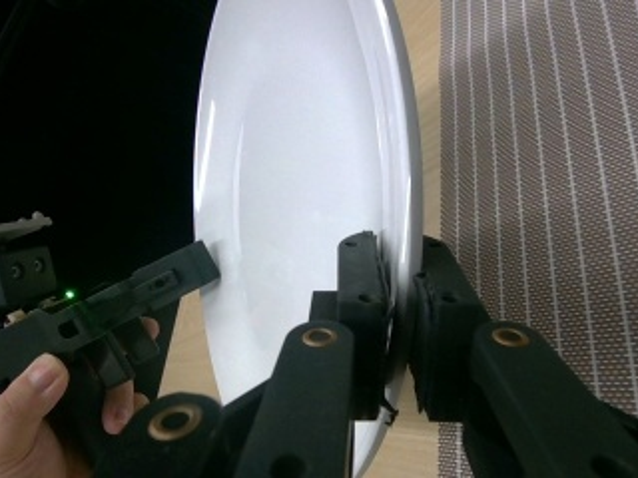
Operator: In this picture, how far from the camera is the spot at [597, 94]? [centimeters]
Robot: About 18.6 centimeters.
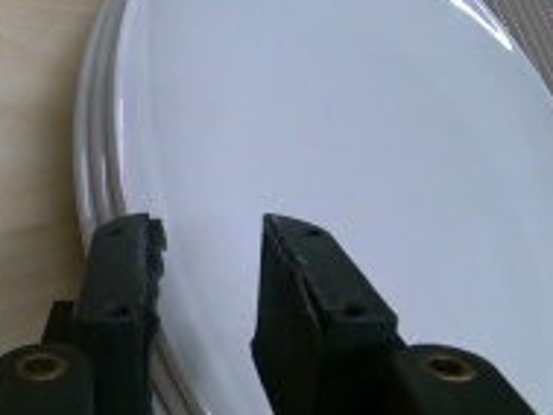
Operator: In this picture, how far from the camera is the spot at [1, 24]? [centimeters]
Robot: About 14.4 centimeters.
